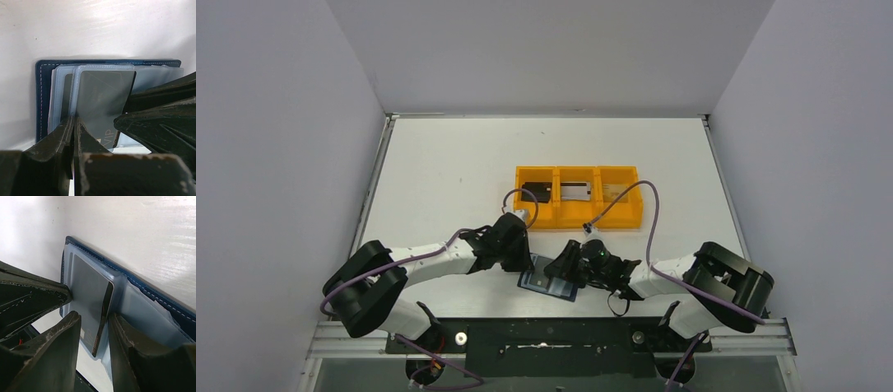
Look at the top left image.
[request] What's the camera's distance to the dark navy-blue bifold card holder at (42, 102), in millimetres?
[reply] approximately 142 millimetres
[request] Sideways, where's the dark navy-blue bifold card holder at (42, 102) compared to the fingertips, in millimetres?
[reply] left 26 millimetres
